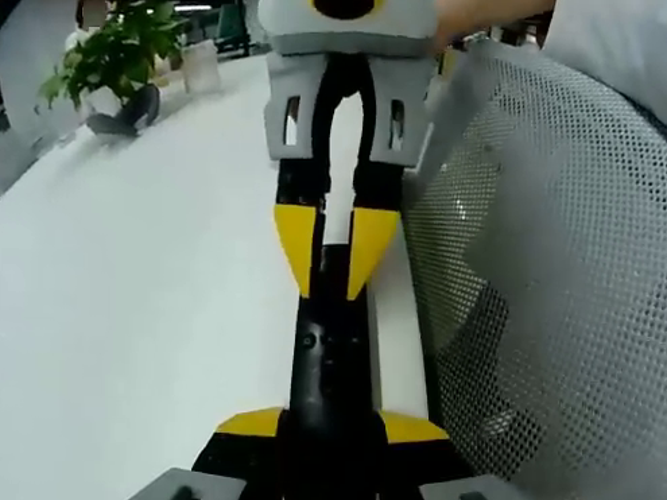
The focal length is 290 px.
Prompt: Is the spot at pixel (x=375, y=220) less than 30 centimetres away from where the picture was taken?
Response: Yes

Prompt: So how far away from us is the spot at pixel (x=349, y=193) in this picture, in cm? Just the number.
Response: 26.7

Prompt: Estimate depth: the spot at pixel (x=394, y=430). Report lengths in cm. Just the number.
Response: 8.8

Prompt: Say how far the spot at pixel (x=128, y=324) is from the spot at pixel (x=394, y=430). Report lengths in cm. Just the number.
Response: 20.0

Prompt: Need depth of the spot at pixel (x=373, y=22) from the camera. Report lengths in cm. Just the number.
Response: 10.5

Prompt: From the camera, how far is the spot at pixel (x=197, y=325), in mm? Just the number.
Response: 175

